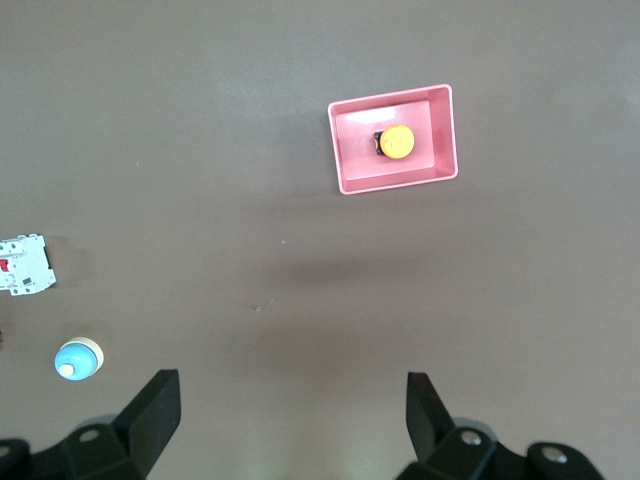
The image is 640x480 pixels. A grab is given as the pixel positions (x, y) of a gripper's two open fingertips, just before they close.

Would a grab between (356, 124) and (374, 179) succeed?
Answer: No

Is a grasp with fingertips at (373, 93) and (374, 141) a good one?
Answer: No

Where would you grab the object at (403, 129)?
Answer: [[392, 164], [394, 117]]

